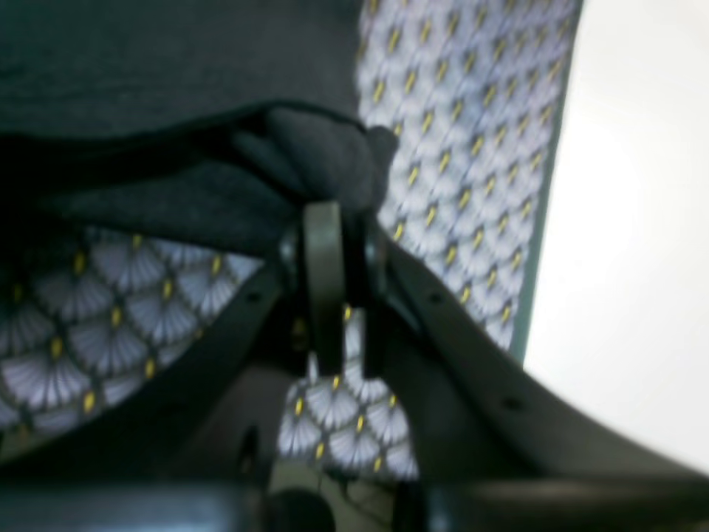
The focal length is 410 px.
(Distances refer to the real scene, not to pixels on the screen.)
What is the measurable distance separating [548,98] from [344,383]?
261mm

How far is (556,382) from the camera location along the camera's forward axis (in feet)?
0.98

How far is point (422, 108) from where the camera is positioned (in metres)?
0.27

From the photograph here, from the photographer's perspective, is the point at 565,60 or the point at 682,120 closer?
the point at 565,60

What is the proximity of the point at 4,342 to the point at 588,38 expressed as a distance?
444 millimetres

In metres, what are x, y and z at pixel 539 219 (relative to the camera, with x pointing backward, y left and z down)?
(-0.301, -0.136, -0.034)

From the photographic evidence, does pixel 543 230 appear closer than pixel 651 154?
Yes

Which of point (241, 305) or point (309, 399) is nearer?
point (241, 305)

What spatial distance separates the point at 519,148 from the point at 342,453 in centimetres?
23.9

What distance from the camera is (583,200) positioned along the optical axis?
1.059 ft

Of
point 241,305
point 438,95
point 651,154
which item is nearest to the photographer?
point 241,305

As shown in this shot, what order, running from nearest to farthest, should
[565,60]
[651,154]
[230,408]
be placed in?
[230,408]
[565,60]
[651,154]

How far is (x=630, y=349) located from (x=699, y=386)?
108mm

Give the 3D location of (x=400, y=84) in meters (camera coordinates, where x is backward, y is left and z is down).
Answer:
(-0.261, -0.029, -0.117)

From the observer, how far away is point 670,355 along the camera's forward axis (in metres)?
0.36

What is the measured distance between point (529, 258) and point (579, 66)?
17.0cm

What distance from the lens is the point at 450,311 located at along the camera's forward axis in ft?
0.26

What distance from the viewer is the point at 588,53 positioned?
337 millimetres

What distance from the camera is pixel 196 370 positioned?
0.211 ft

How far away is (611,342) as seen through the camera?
32.7cm

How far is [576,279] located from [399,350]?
0.914 ft

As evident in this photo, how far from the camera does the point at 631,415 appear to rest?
33.4 centimetres

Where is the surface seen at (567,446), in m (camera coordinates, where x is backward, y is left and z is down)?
(-0.050, -0.026, 0.022)
